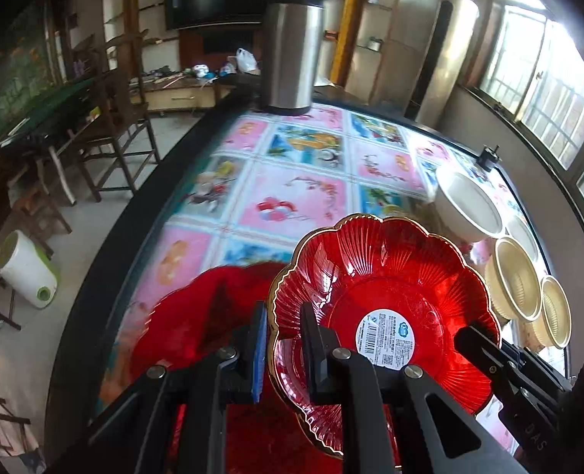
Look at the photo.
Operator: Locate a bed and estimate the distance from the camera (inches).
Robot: I can't see the bed here.
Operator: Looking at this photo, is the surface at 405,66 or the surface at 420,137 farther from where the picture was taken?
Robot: the surface at 405,66
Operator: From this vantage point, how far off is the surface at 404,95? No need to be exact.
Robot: 69 inches
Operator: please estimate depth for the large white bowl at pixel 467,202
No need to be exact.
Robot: 13 inches
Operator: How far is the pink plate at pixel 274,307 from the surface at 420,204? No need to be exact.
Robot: I can't spot any pink plate.
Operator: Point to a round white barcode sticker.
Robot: 386,339
